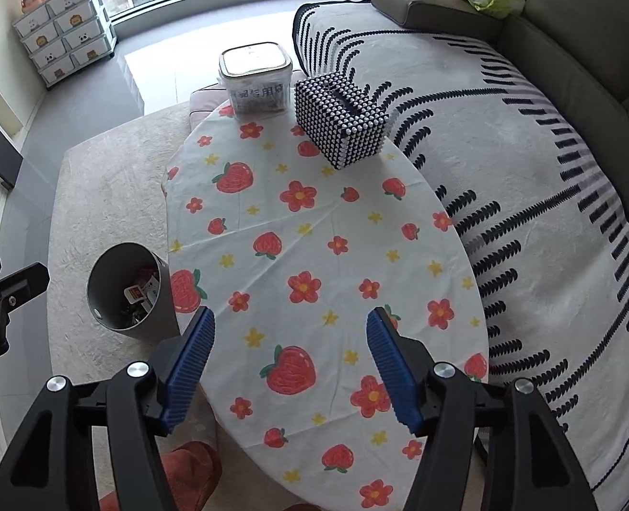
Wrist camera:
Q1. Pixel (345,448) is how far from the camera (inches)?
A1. 15.2

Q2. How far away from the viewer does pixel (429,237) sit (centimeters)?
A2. 53.0

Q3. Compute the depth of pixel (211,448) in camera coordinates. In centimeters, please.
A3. 62.9

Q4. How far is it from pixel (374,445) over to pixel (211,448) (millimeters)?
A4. 484

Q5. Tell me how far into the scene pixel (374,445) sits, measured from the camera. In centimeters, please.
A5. 38.9

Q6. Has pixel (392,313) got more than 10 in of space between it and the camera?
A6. Yes

